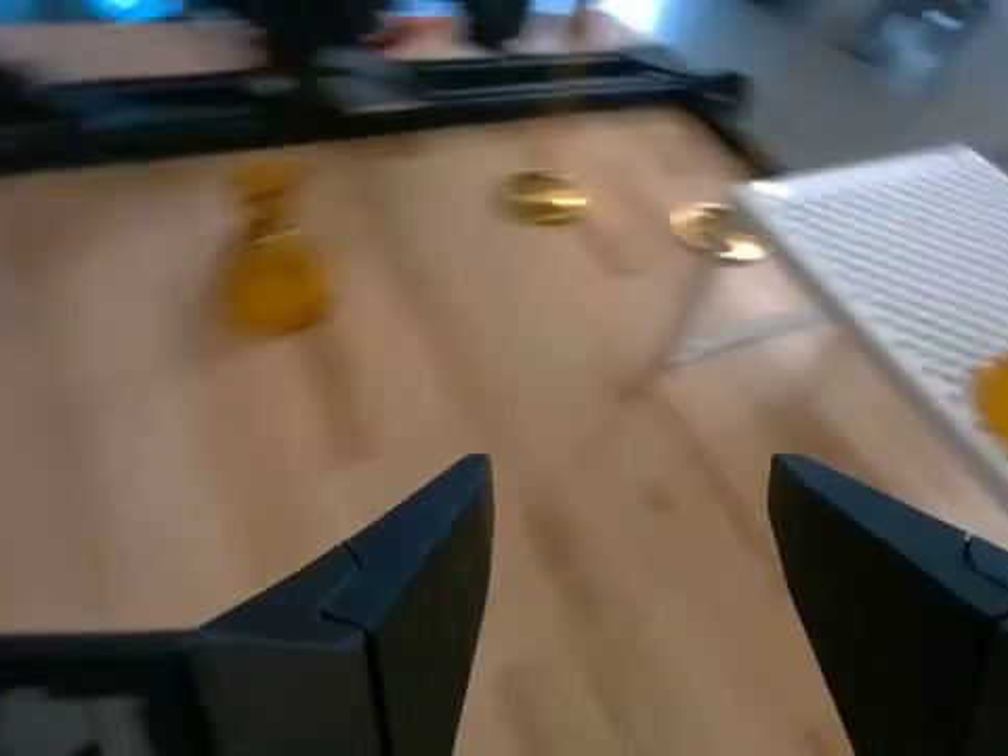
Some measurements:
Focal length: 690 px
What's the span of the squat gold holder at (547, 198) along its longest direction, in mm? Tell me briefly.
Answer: Taking its longest dimension, the squat gold holder at (547, 198) measures about 72 mm.
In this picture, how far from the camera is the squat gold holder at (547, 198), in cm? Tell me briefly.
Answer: The squat gold holder at (547, 198) has a depth from the camera of 52.7 cm.
